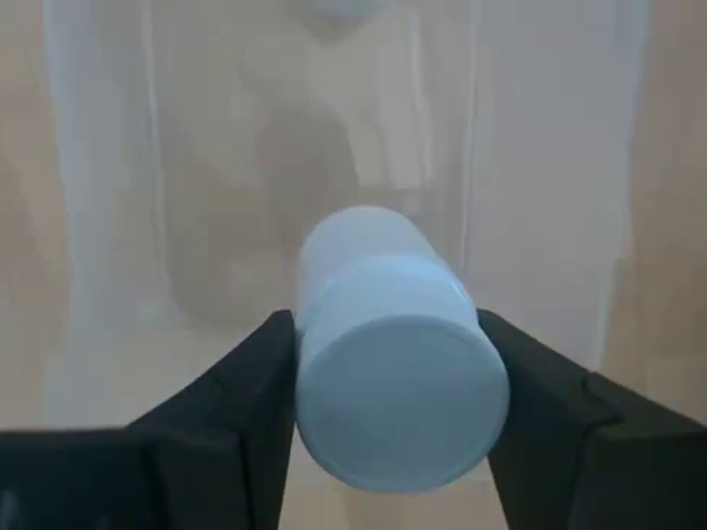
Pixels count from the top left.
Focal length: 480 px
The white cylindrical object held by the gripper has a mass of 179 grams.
Q1. Estimate the camera's range to the point at (218, 306).
A1. around 19.3 centimetres

Q2. Distance from the point at (460, 237) to the point at (560, 483)?
A2. around 13.6 centimetres

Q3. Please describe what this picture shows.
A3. A black two-fingered gripper holds a smooth white cylindrical object with a round end above a clear, translucent container on a light brown surface.

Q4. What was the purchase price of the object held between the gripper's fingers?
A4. The photo cannot tell.

Q5. please estimate depth for the white pill bottle at (392, 367)
A5. around 7.8 centimetres

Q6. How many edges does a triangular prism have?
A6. Nine edges.

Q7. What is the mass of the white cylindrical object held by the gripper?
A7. Its mass is 179 grams.

Q8. What's the straight distance from the white pill bottle at (392, 367) over to the point at (355, 109)?
A8. around 12.6 centimetres

